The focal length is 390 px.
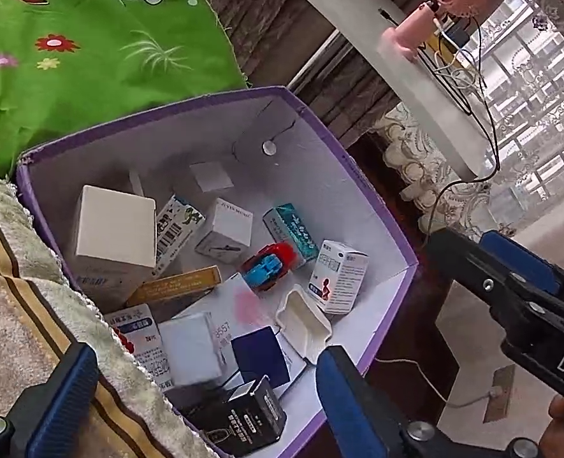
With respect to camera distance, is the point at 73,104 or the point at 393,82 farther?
the point at 393,82

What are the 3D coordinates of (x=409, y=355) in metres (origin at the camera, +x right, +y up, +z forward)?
(0.467, -0.437, 1.299)

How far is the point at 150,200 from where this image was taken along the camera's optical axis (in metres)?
0.248

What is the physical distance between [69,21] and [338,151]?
11.78 inches

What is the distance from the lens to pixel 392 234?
414mm

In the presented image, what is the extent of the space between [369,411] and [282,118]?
1.254ft

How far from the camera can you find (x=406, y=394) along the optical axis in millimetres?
1195

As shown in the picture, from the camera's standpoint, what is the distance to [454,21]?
2.642 ft

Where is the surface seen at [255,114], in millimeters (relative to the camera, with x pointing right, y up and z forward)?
(-27, 127, 427)

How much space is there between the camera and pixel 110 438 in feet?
0.324

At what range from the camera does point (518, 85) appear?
1409 mm

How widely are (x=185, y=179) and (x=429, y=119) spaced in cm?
28.7

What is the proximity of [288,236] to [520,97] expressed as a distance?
1530 mm

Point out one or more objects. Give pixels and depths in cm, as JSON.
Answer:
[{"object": "grey box", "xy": [191, 358], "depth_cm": 27.5}]

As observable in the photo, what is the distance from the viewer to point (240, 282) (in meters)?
0.346

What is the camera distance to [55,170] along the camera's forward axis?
8.61 inches

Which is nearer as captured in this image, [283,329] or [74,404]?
[74,404]

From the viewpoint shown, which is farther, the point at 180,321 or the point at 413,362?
the point at 413,362
